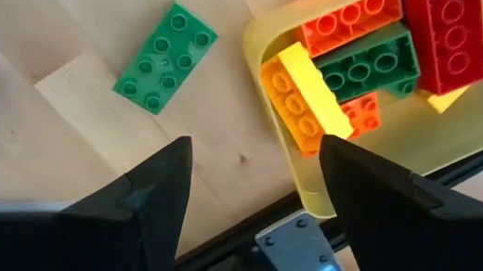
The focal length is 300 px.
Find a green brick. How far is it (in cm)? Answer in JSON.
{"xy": [182, 39], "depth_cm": 17.5}
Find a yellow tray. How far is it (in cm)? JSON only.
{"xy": [424, 139], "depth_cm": 21.8}
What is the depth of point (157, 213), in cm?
7.0
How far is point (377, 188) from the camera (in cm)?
7.3
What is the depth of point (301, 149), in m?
0.20
